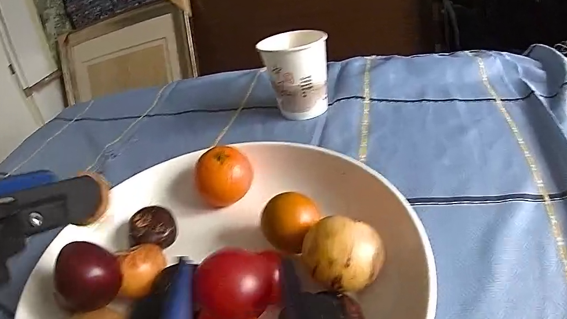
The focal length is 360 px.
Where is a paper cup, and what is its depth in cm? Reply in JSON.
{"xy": [294, 58], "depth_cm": 33.4}
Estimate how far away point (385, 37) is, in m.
1.022
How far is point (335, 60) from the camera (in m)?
1.120
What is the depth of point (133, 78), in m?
1.319
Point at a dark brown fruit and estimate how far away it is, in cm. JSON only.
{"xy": [152, 223], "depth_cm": 24.9}
